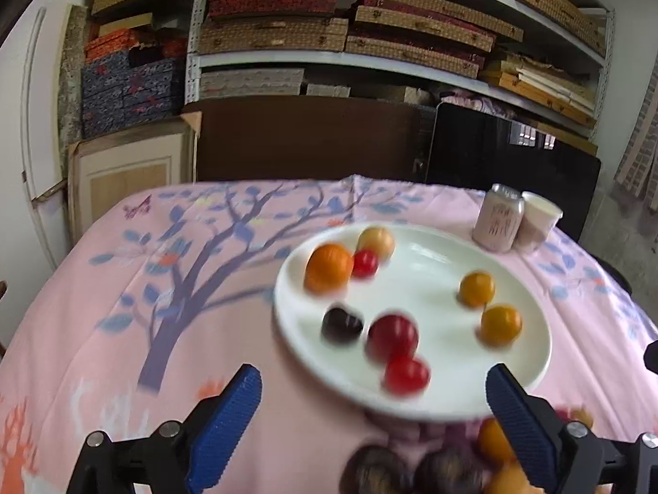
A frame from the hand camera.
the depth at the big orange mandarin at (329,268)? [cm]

It's about 26.8 centimeters away.

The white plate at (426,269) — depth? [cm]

34.1 centimeters, roughly.

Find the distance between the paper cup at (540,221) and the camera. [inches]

That's 15.4 inches.

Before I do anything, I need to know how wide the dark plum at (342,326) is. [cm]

3.1 centimeters, roughly.

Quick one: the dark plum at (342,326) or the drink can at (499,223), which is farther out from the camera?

I'd go with the drink can.

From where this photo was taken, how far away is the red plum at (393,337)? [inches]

Depth: 8.3 inches.

